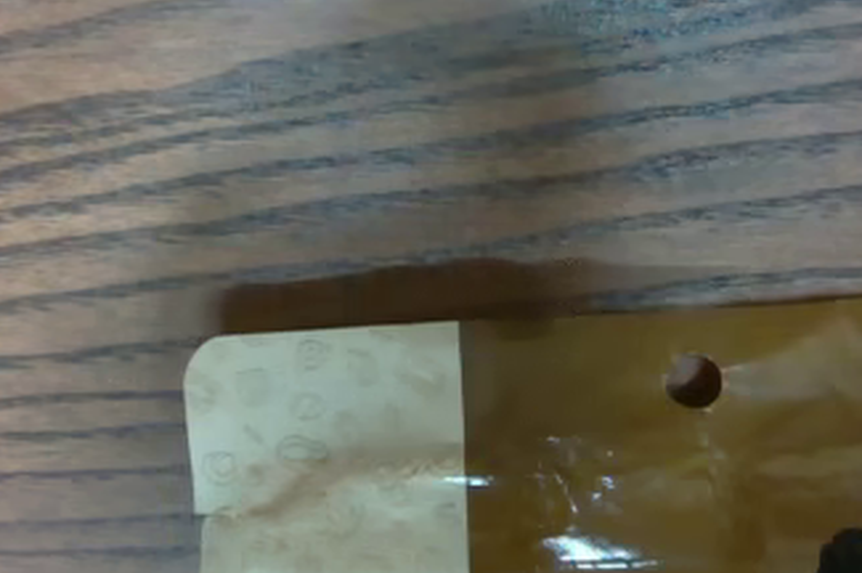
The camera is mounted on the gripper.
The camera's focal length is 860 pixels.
approach-axis distance from the jaw tips to the brown PanTree snack pouch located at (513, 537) - 22 mm
the brown PanTree snack pouch lateral side vs the fingertips - right
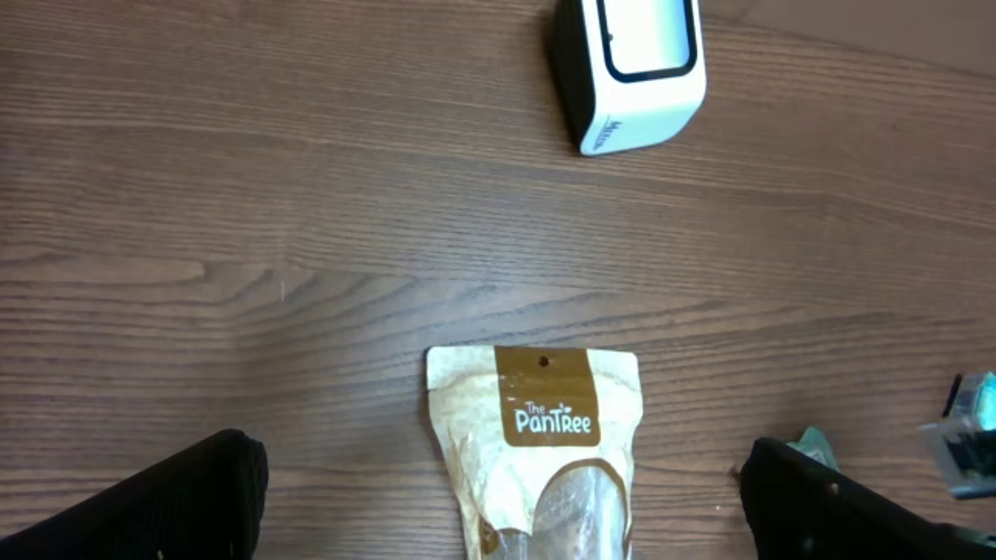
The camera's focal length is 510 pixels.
approach-axis distance from the jaw tips to the brown PanTree snack pouch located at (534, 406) - 178 mm
the brown PanTree snack pouch lateral side vs the fingertips - right
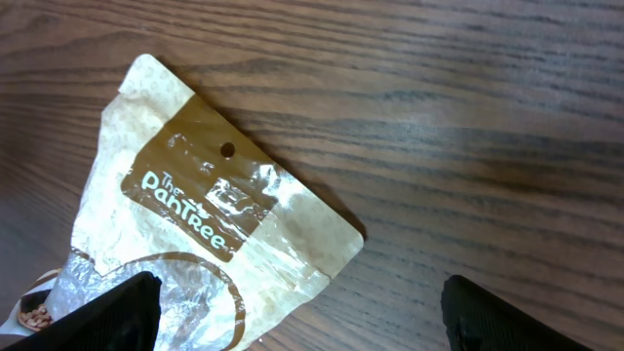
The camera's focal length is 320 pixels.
approach-axis distance from the jaw tips to the brown PanTree snack pouch - 62 mm
the brown PanTree snack pouch lateral side vs the fingertips - left
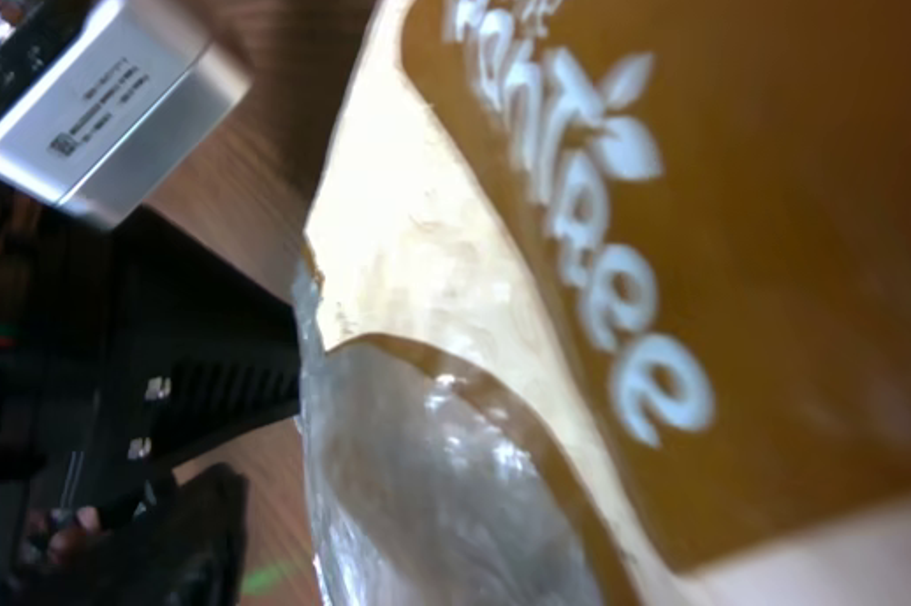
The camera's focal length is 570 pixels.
approach-axis distance from the jaw tips to the barcode - 26 mm
the barcode lateral side vs the fingertips - left
